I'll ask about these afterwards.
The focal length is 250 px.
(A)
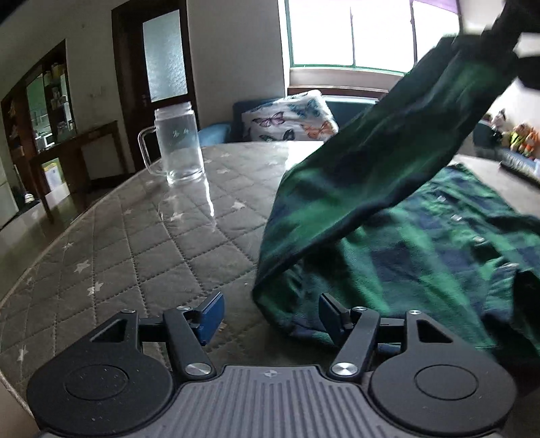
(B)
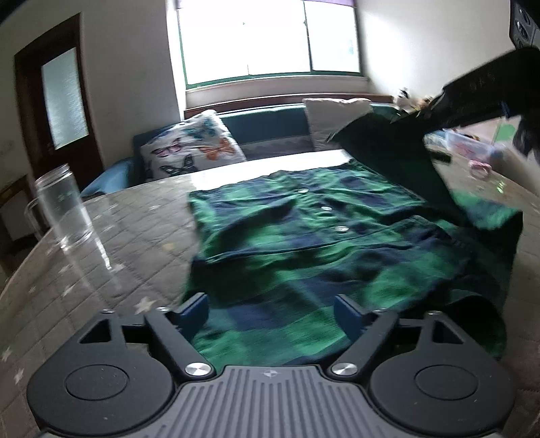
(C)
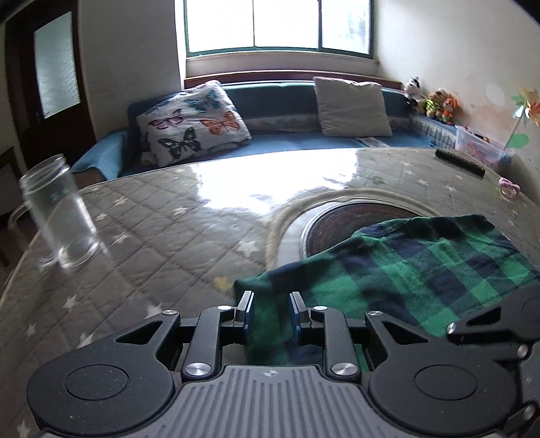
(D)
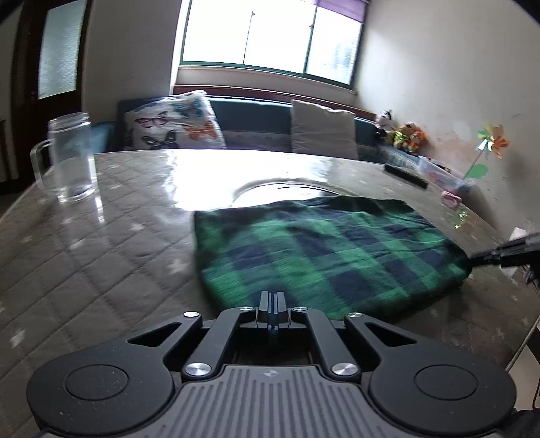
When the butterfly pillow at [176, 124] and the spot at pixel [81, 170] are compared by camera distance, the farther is the butterfly pillow at [176, 124].
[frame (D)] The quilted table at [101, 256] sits 24.5 centimeters from the camera.
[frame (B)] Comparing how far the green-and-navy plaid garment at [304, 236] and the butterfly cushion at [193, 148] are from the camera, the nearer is the green-and-navy plaid garment.
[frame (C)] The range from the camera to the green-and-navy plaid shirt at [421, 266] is 24.6 centimeters.
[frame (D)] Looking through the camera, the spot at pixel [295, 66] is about 240.4 centimeters away.
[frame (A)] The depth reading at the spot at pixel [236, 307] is 20.1 centimeters.
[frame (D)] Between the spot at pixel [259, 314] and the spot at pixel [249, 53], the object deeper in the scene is the spot at pixel [249, 53].
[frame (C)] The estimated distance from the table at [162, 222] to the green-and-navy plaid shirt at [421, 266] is 35.1 centimeters.
